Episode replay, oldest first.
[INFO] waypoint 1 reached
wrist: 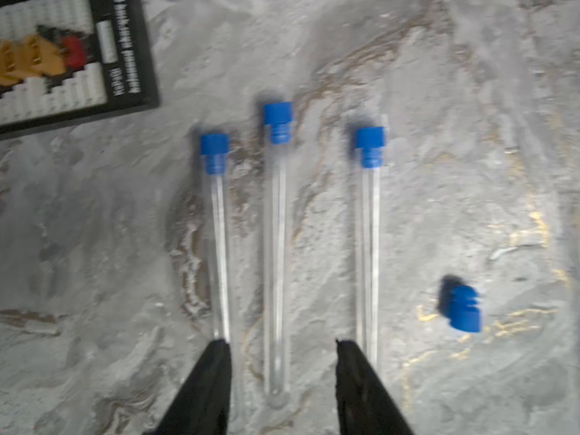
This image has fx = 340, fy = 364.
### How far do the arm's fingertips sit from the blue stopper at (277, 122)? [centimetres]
~11.7 cm

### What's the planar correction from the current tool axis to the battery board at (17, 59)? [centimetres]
Left by 13.8 cm, then up by 5.7 cm

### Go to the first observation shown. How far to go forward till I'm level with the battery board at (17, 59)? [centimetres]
~11.7 cm

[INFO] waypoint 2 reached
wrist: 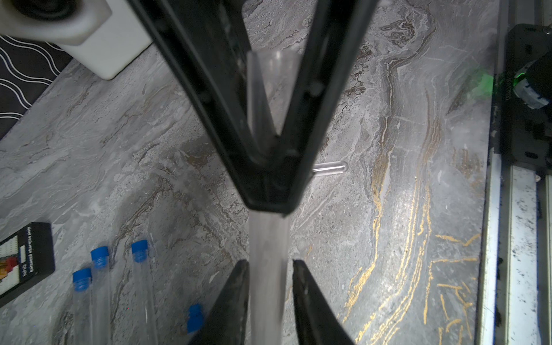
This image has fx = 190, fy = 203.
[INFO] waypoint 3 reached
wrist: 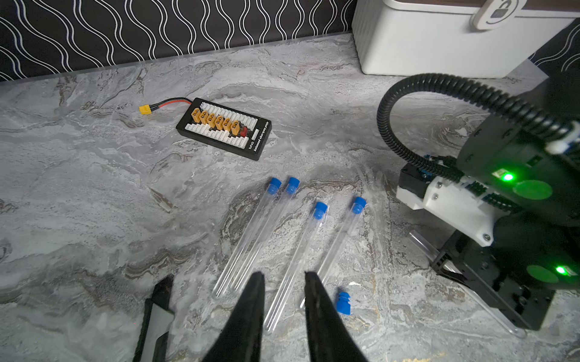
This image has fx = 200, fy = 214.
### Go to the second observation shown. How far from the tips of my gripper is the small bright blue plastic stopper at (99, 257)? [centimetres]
~25.3 cm

